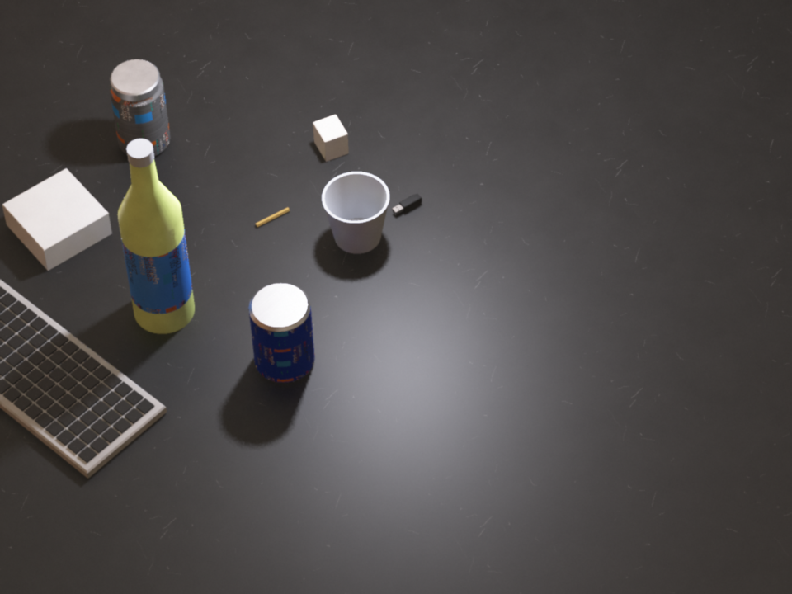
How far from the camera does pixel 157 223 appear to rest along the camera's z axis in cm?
291.8

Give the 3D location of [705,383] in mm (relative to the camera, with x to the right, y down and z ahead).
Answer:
(376, 105, 3004)

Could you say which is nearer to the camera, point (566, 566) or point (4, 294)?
point (566, 566)

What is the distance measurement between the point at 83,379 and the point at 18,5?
679 mm

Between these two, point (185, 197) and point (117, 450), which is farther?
point (185, 197)

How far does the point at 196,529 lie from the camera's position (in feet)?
9.47

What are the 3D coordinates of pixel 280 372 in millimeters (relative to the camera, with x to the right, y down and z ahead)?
(-140, 91, 2997)

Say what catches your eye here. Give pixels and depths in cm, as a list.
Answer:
- block (331, 138): 321.3 cm
- bottle (154, 247): 294.0 cm

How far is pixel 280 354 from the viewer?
296.8 centimetres

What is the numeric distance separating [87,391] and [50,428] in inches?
2.69

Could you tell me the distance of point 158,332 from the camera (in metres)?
3.07

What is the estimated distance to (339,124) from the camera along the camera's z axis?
10.592ft

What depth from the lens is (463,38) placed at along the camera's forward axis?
11.080 ft

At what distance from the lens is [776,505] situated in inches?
113.82

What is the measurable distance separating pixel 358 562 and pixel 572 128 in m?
0.73

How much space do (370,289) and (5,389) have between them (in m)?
0.47

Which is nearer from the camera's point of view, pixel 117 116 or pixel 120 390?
pixel 120 390

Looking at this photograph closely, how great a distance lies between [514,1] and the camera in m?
3.42
